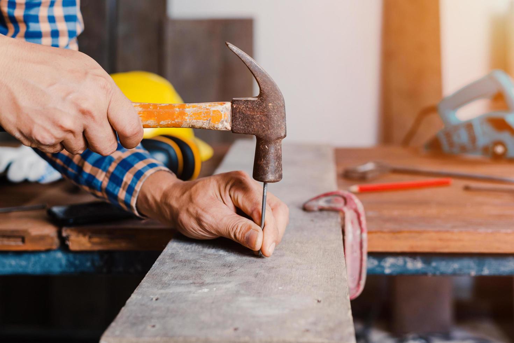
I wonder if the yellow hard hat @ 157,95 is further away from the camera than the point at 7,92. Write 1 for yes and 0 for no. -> 1
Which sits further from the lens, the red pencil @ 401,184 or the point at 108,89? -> the red pencil @ 401,184
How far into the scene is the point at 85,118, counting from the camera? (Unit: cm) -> 77.1 centimeters
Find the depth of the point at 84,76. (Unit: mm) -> 758 millimeters
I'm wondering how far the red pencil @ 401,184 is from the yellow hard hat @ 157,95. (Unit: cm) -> 43.8 centimeters
